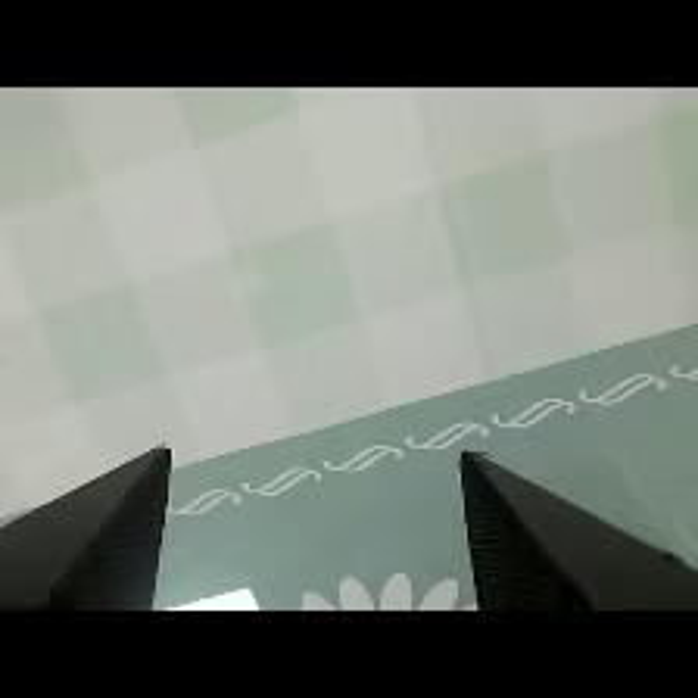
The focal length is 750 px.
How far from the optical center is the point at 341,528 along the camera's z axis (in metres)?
0.317

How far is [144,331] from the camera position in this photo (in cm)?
29.1

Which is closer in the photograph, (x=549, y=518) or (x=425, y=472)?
(x=549, y=518)

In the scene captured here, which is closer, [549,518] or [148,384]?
[549,518]

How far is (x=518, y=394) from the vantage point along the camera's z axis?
0.969 feet

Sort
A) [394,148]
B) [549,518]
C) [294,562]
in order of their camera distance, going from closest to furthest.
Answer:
[549,518] < [394,148] < [294,562]

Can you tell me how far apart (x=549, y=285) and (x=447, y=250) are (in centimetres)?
4.1

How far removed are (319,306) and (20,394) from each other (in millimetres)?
126

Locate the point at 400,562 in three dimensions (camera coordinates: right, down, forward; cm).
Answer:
(3.3, 8.7, 32.1)

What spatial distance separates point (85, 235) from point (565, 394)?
19.5cm

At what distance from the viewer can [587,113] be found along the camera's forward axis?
0.261 m

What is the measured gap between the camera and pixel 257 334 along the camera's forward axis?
29.0cm

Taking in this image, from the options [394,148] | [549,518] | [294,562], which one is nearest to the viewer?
[549,518]

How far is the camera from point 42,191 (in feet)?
0.900

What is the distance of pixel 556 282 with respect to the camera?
28.1cm

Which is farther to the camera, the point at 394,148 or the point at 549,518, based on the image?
the point at 394,148

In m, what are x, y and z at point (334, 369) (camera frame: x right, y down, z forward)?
(0.004, 0.003, 0.294)

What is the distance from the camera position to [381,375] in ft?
0.965

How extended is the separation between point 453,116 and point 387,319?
0.077m

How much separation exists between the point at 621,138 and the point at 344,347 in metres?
0.125

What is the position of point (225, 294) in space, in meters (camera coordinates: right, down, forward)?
(-0.038, -0.025, 0.285)

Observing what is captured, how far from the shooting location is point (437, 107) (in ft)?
0.858

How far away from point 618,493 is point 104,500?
262 mm
